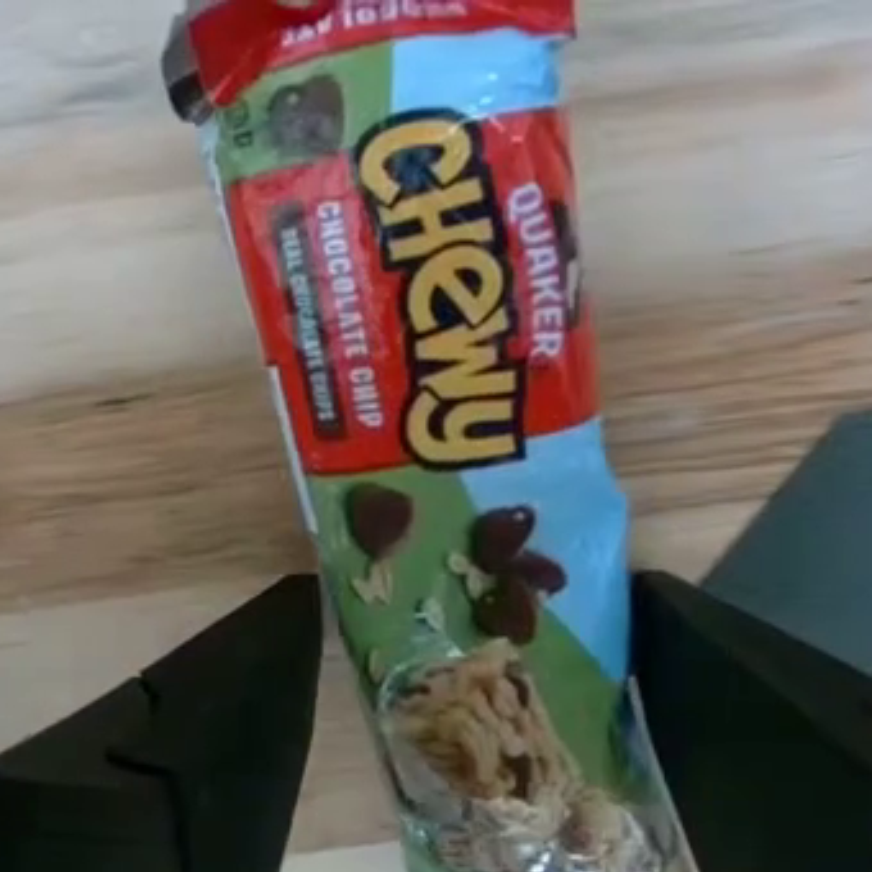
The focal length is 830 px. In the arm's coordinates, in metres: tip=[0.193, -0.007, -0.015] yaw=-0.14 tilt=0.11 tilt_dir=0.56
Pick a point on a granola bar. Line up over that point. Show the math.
Granola bar: pixel (462, 488)
Going straight down, the gripper lands at: (483, 614)
Gap right in the image ≈ -0.005 m
Gap up in the image ≈ 0.022 m
Image right, in the arm's axes = (cos(yaw), sin(yaw)) = (cos(-0.14), sin(-0.14)) = (0.990, -0.140)
Image up, in the arm's axes = (-sin(yaw), cos(yaw)) = (0.140, 0.990)
Move = gap right * image right + gap up * image up = -0.005 * (0.990, -0.140) + 0.022 * (0.140, 0.990) = (-0.002, 0.022) m
New position = tip + move = (0.193, -0.007) + (-0.002, 0.022) = (0.191, 0.015) m
Length of the move = sqrt((-0.002)^2 + 0.022^2) = 0.022 m
Lined up before moving (within 0.02 m)? 0.022 >= 0.02, so no
